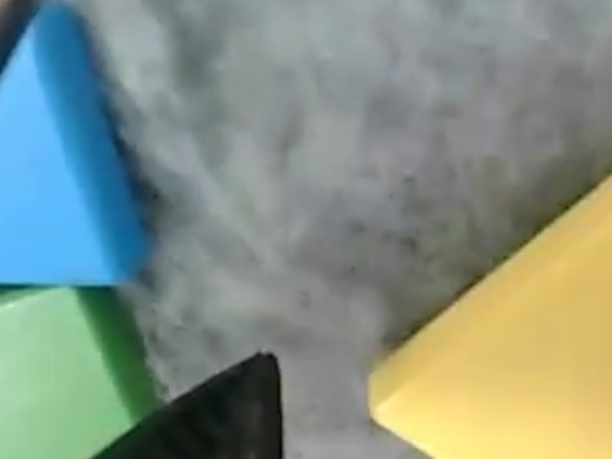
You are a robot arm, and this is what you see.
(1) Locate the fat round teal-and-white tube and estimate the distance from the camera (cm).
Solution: I can't see the fat round teal-and-white tube here.
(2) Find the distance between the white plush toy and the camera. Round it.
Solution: I can't find the white plush toy in this picture.
(3) Range to the spot at (x=153, y=161)? Round it.
Solution: Estimated at 12 cm.
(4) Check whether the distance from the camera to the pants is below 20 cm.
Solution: I can't spot any pants.
(5) the depth at the spot at (x=232, y=278)? Round it.
Solution: Maybe 12 cm.
